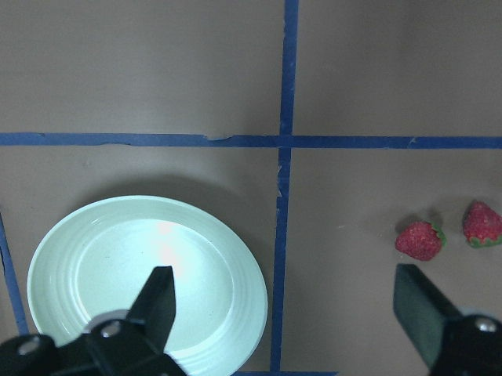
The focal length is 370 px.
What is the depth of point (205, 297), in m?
0.32
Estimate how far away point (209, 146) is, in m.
0.28
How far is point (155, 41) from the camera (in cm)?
26.0
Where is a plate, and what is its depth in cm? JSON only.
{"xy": [92, 262], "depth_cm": 30.9}
